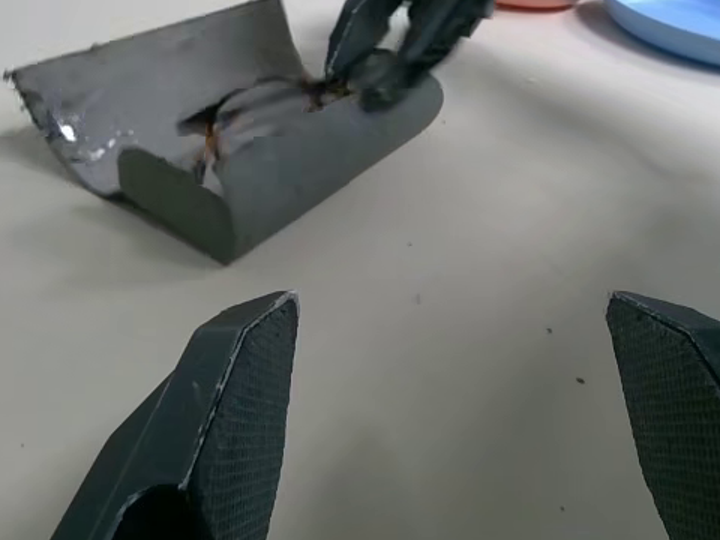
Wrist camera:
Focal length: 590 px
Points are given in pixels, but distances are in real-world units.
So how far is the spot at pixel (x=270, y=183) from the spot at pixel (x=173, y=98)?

About 9.3 cm, straight-line.

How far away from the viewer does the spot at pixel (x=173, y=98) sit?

Looks like 28.4 cm.

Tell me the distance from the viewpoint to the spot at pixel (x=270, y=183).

22.5 cm or so.

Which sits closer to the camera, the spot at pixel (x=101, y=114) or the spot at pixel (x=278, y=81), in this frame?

Going with the spot at pixel (x=101, y=114).

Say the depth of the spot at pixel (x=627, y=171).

It's about 30.3 cm away.

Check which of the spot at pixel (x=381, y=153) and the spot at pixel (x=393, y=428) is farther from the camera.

It would be the spot at pixel (x=381, y=153).

